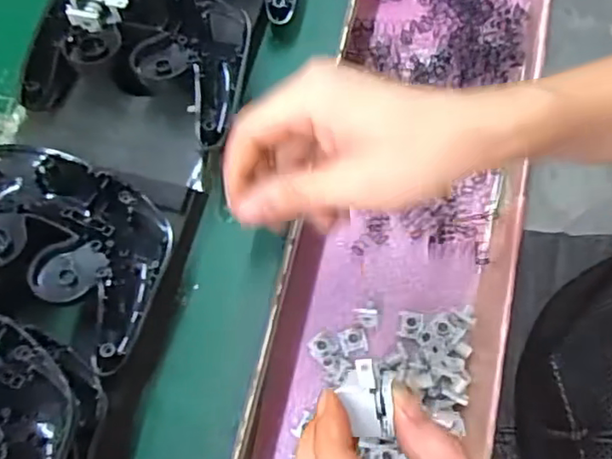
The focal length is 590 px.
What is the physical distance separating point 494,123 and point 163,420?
24.9cm

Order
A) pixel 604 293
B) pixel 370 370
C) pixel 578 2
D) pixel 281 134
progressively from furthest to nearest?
pixel 578 2, pixel 604 293, pixel 281 134, pixel 370 370

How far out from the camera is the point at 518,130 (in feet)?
1.00

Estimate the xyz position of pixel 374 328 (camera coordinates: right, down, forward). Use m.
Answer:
(0.053, 0.077, 0.456)

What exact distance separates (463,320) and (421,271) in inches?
2.04

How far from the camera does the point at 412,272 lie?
46.7cm

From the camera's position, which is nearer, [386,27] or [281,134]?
[281,134]

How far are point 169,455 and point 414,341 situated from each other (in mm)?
197

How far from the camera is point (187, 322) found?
0.37m

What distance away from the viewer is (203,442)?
34.5cm

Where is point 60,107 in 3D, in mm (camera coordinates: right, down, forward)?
(-158, -78, 396)

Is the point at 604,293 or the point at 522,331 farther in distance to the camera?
the point at 522,331

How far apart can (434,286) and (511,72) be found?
0.20 metres

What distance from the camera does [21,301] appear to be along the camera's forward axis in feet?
1.21

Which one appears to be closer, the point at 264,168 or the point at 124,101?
the point at 264,168

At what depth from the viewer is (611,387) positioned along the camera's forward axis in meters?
0.38

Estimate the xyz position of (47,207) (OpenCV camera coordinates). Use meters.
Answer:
(-0.157, -0.013, 0.371)

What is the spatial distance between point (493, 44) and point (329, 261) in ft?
0.79

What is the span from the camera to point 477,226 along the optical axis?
0.47 metres

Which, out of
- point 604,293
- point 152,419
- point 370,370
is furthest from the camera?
point 604,293

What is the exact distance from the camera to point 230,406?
358 millimetres

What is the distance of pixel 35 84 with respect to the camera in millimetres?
385

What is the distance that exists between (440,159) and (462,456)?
0.14 meters
